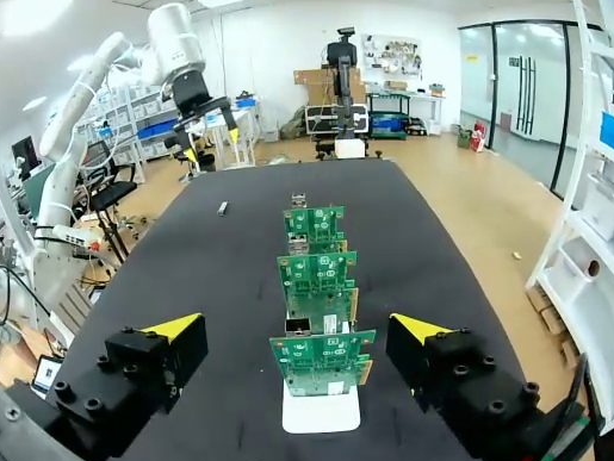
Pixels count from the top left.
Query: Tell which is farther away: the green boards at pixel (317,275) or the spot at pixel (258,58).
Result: The spot at pixel (258,58) lies farther out.
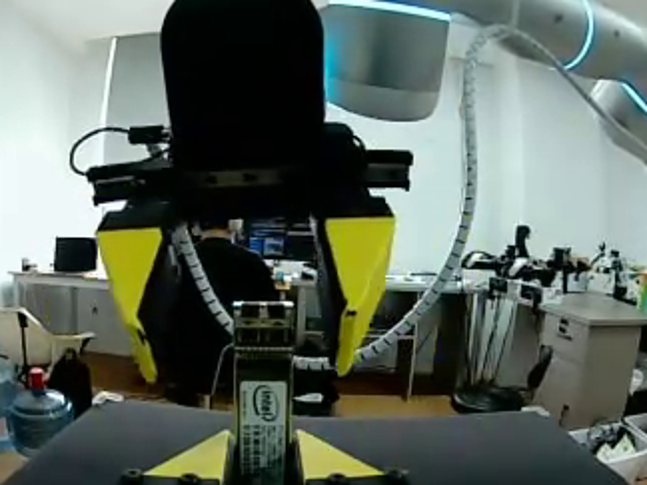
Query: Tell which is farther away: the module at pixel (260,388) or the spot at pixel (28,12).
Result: The spot at pixel (28,12) lies farther out.
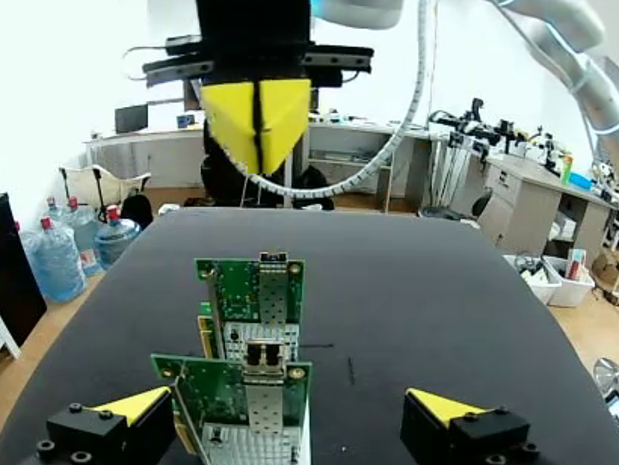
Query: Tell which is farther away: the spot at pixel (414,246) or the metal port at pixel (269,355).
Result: The spot at pixel (414,246) lies farther out.
